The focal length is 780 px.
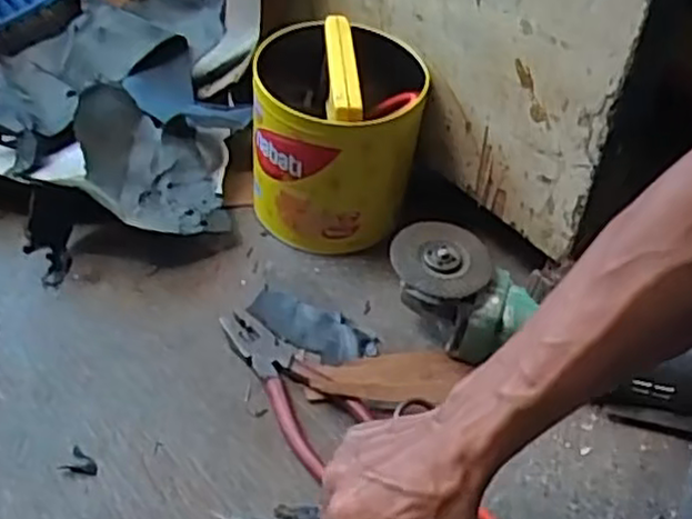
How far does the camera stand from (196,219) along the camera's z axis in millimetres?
697

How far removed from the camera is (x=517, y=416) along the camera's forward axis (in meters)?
0.419

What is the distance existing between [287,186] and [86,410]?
0.241m

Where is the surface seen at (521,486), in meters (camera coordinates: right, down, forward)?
(0.130, 0.167, 0.578)

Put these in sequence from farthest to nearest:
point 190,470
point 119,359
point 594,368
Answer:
point 119,359, point 190,470, point 594,368

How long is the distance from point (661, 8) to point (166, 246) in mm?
448

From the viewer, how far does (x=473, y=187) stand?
701mm

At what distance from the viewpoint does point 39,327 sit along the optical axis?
64.5 cm

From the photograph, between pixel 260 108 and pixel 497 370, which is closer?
pixel 497 370

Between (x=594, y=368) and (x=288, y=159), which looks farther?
(x=288, y=159)

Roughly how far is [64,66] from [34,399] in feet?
1.244

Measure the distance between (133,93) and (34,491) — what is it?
1.292ft

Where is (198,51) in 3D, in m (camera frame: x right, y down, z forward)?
(-0.158, -0.222, 0.828)

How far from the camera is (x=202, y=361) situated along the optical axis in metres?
0.634

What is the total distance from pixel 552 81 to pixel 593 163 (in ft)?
0.227

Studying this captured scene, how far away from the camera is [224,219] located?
712 mm

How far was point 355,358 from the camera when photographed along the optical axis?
2.108ft

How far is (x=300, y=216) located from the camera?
690mm

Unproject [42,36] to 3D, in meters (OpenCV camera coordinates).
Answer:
(-0.327, -0.241, 0.840)

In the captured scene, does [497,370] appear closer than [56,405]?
Yes

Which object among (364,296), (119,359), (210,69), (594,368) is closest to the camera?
(594,368)

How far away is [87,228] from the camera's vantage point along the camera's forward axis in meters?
0.715

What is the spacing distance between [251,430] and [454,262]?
0.202 m
